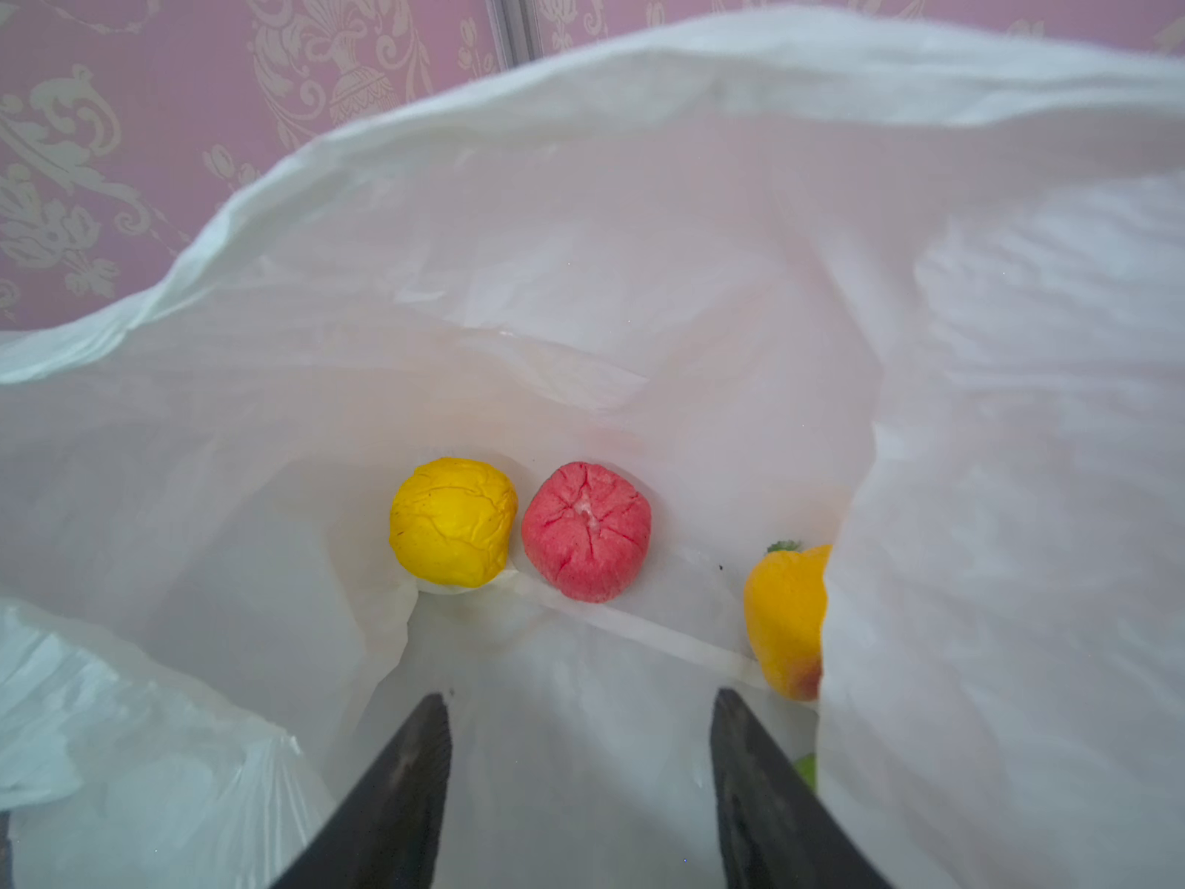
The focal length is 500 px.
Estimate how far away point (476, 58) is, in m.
0.57
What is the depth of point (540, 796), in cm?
23.9
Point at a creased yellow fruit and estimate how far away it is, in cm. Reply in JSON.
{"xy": [456, 504], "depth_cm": 27.8}
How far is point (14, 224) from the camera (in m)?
0.36
